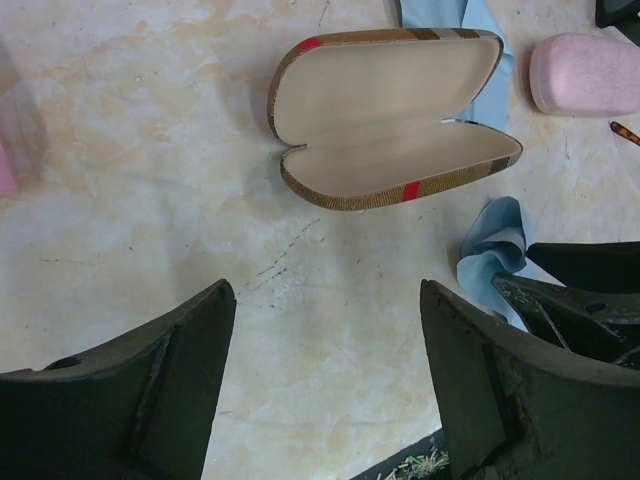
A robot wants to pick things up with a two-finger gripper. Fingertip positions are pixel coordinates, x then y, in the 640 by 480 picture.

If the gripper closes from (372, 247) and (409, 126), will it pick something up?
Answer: Yes

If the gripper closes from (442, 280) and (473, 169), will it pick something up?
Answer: No

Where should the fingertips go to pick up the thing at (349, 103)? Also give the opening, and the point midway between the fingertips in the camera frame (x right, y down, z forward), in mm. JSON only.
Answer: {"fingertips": [[410, 126], [431, 229]], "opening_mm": 63, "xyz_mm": [58, -37, 235]}

